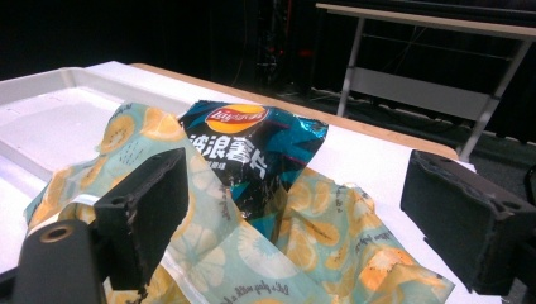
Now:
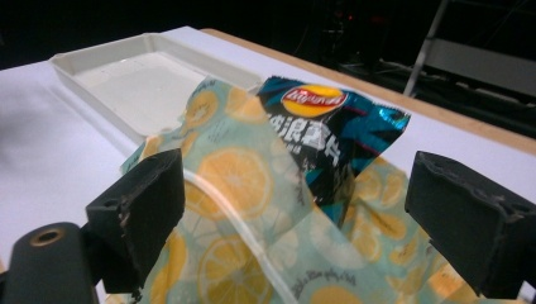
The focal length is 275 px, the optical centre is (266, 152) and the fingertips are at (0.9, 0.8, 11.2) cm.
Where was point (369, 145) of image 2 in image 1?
[295, 156]
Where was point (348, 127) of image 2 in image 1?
[273, 141]
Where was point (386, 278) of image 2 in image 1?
[322, 284]
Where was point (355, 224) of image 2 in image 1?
[291, 236]
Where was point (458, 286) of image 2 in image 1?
[384, 276]
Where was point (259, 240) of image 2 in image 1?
[179, 261]
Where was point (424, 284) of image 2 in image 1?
[356, 282]
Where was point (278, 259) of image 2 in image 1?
[202, 279]
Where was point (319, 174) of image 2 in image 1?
[245, 187]
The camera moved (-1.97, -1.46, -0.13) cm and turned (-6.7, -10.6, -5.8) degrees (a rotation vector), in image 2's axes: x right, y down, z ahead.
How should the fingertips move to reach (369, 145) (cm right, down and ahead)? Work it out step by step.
In image 1: (295, 156)
Lens distortion: small
With the camera's turn undone = (295, 156) rotated by (6.7, 10.6, 5.8) degrees = (349, 129)
Shift in x = 349 − 369 = -20 px
Pixels from centre = 349 − 266 = 83 px
Depth = (focal length × move right − pixels from centre × move ahead) ÷ shift = (275 × (-1.97) − 83 × (-0.13)) ÷ (-20) = (-541.75 − (-10.79)) ÷ (-20) = -530.96 ÷ (-20) = 26.5 cm
Right of the camera = (x − centre x) × depth ÷ focal length = (369 − 266) × 26.5 ÷ 275 = 9.9 cm
Down from the camera = (y − centre y) × depth ÷ focal length = (145 − 152) × 26.5 ÷ 275 = -0.7 cm
Offset = (right, down, depth) − fingertips = (9.9, -0.7, 26.5) − (0.9, 0.8, 11.2) = (9.0, -1.5, 15.3) cm
Would the fingertips close on that exact spot? no
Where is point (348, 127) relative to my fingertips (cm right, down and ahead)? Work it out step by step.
In image 1: (273, 141)
Lens distortion: small
With the camera's turn undone = (273, 141) rotated by (6.7, 10.6, 5.8) degrees = (328, 111)
Shift in x = 328 − 348 = -20 px
Pixels from centre = 328 − 266 = 62 px
Depth = (focal length × move right − pixels from centre × move ahead) ÷ shift = (275 × (-1.97) − 62 × (-0.13)) ÷ (-20) = (-541.75 − (-8.06)) ÷ (-20) = -533.69 ÷ (-20) = 26.7 cm
Right of the camera = (x − centre x) × depth ÷ focal length = (348 − 266) × 26.7 ÷ 275 = 8.0 cm
Down from the camera = (y − centre y) × depth ÷ focal length = (127 − 152) × 26.7 ÷ 275 = -2.4 cm
Offset = (right, down, depth) − fingertips = (8.0, -2.4, 26.7) − (0.9, 0.8, 11.2) = (7.1, -3.2, 15.5) cm
Would the fingertips close on that exact spot? no
